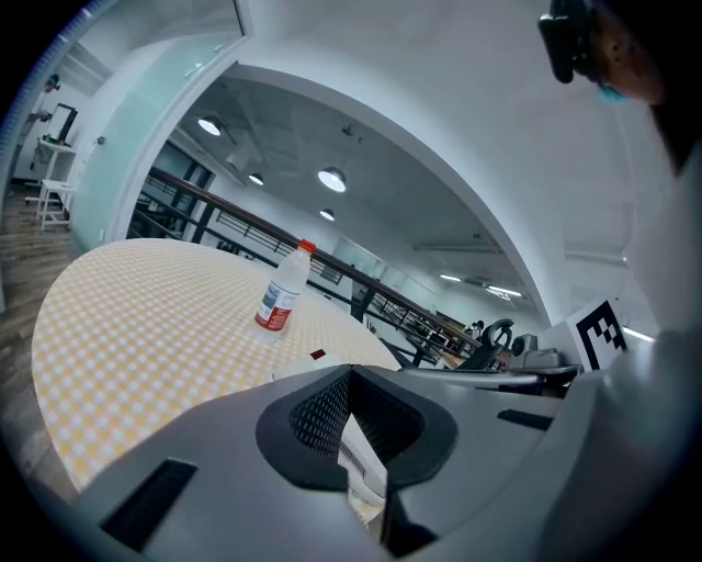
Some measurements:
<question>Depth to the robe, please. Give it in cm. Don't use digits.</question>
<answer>Not in the image</answer>
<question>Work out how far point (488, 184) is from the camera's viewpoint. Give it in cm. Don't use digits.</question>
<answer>One hundred twenty centimetres</answer>
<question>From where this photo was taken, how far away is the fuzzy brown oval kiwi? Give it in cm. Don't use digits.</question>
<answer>Not in view</answer>
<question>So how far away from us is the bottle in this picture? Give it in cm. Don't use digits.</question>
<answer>Twenty-nine centimetres</answer>
